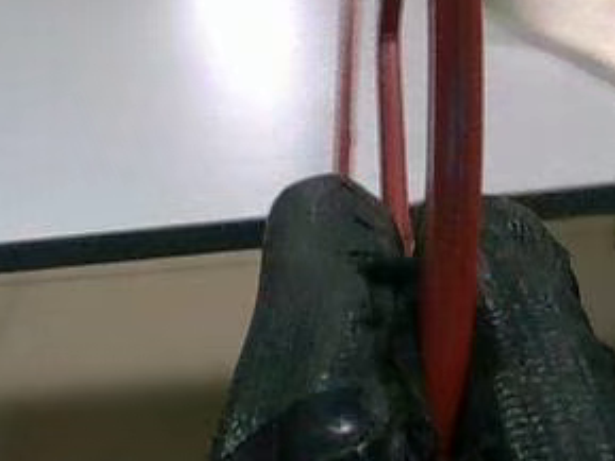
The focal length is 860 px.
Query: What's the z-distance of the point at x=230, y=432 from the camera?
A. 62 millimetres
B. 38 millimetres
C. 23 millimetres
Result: A.
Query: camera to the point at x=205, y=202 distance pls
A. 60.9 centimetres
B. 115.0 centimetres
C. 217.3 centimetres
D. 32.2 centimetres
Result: D.
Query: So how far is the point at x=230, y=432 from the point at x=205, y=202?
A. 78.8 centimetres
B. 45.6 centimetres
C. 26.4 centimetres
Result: C.
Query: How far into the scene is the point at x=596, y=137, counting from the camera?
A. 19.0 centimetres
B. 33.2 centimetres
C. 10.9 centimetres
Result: B.
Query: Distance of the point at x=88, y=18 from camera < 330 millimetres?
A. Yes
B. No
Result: B.
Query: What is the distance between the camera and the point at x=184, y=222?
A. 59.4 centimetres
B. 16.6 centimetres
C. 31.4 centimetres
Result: C.
